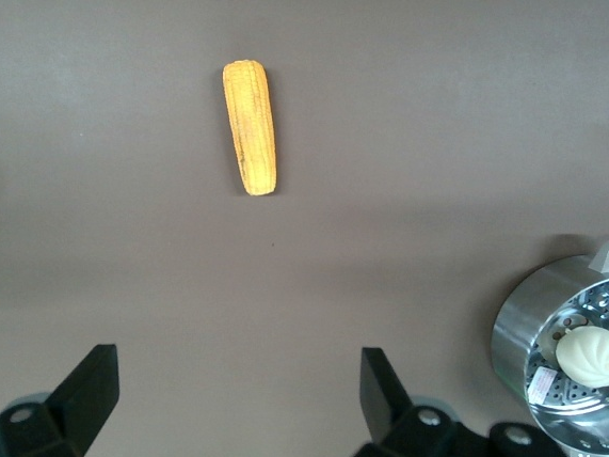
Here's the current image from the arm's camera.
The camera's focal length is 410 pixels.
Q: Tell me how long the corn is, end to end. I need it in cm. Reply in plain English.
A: Around 15.1 centimeters long.
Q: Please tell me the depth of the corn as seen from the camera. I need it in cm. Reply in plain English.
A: Close to 45.6 centimeters.
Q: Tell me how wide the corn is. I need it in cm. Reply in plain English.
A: roughly 4.6 centimeters
